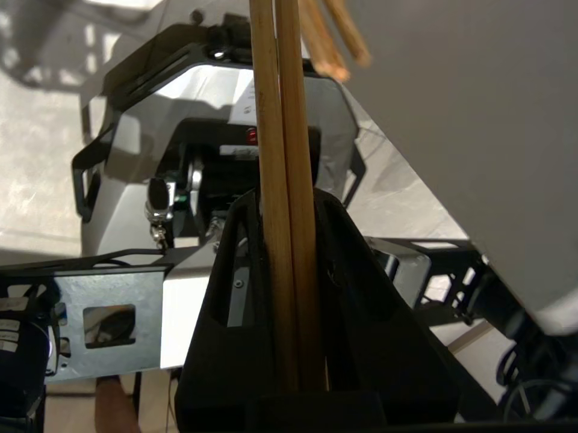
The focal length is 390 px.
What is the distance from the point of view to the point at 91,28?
68.7cm

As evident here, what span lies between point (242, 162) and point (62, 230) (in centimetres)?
57.3

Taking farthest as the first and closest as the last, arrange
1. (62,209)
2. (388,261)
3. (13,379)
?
(62,209)
(388,261)
(13,379)

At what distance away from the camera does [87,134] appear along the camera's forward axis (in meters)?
0.817

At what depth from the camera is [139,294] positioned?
0.408m

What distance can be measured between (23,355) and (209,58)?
0.453 m

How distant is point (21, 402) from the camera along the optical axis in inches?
12.20

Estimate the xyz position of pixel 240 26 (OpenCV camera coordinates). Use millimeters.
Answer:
(-92, -352, 717)

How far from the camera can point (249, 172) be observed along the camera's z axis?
74.3cm

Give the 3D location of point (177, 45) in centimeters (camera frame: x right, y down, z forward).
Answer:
(-21.8, -33.4, 74.7)

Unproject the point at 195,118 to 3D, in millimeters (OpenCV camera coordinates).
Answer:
(-150, -154, 607)

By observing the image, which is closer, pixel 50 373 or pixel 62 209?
pixel 50 373

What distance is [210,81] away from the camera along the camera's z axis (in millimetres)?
573

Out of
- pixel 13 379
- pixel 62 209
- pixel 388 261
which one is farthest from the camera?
pixel 62 209

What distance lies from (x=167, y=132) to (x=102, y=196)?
0.184 meters

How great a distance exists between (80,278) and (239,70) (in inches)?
14.60

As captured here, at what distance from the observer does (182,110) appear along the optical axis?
0.594m

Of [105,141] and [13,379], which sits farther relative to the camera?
[105,141]

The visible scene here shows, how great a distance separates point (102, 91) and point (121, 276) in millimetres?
532

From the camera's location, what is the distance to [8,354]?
316 millimetres

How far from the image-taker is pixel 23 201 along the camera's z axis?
2.868 feet

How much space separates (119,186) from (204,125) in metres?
0.188

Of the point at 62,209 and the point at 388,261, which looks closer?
the point at 388,261
